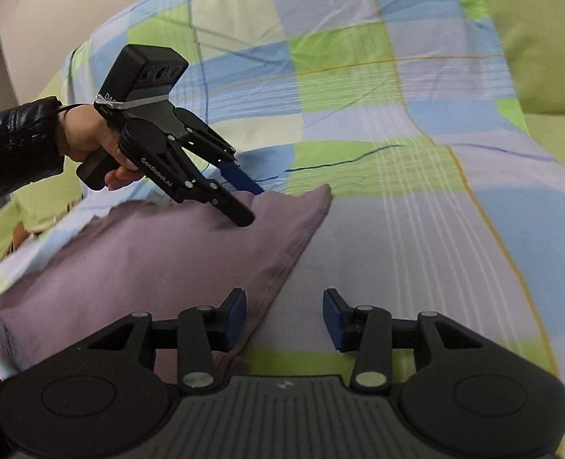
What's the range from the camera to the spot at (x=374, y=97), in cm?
44.1 centimeters
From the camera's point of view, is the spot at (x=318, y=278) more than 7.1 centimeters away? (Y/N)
Y
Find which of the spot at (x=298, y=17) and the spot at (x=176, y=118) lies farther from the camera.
the spot at (x=298, y=17)
